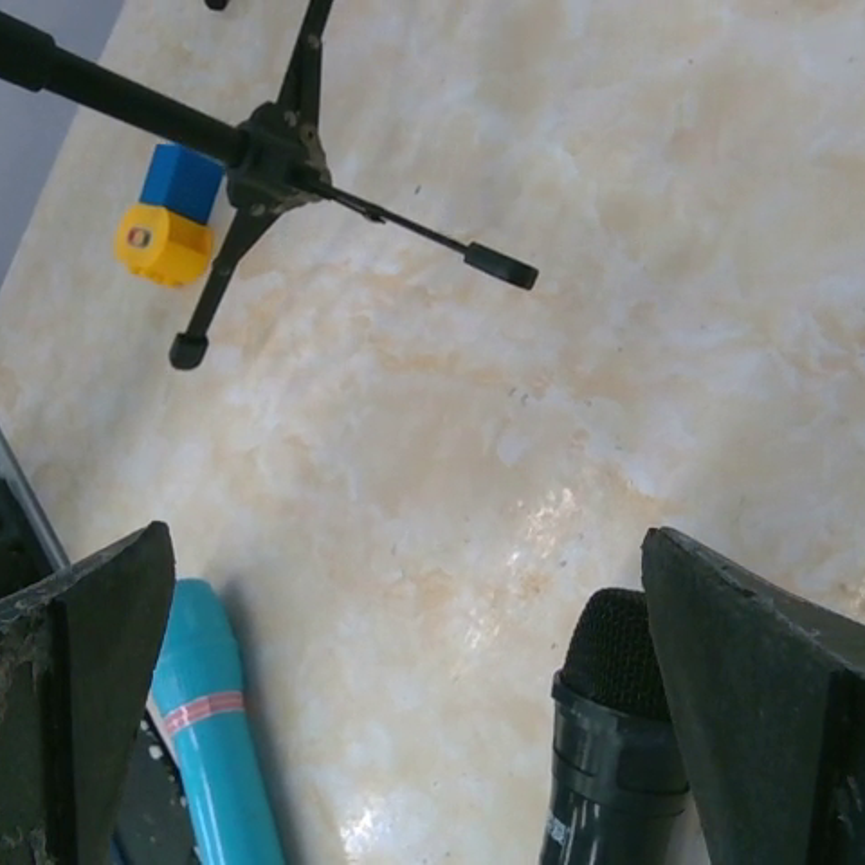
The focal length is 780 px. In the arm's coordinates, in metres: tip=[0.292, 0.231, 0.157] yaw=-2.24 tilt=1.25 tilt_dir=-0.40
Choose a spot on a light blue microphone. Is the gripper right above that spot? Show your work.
Light blue microphone: at (195, 680)
Where the gripper would land: (683, 599)
Offset right in the image: about -0.221 m
Offset up in the image: about -0.028 m
Image right, in the arm's axes = (cos(yaw), sin(yaw)) = (cos(-2.24), sin(-2.24)) = (-0.620, -0.784)
Image up, in the arm's axes = (-sin(yaw), cos(yaw)) = (0.784, -0.620)
Move = offset right * image right + offset up * image up = -0.221 * (-0.620, -0.784) + (-0.028) * (0.784, -0.620) = (0.115, 0.191) m
Goal = tip + move = (0.292, 0.231) + (0.115, 0.191) = (0.407, 0.422) m
Length of the move = sqrt(0.115^2 + 0.191^2) = 0.223 m
Lined up (within 0.02 m)? 0.223 >= 0.02, so no
